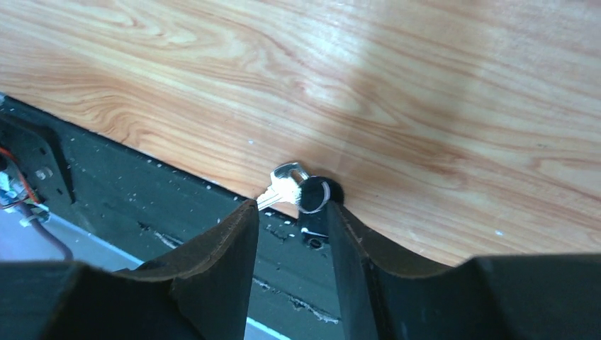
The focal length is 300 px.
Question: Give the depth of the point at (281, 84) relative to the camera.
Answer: Roughly 13.0 centimetres

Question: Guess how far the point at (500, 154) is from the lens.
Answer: Roughly 11.0 centimetres

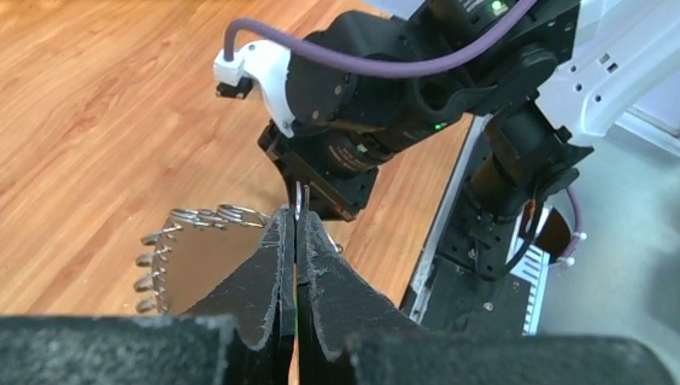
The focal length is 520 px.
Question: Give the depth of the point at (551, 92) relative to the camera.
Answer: Roughly 47.1 centimetres

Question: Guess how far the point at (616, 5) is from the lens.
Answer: Roughly 30.1 centimetres

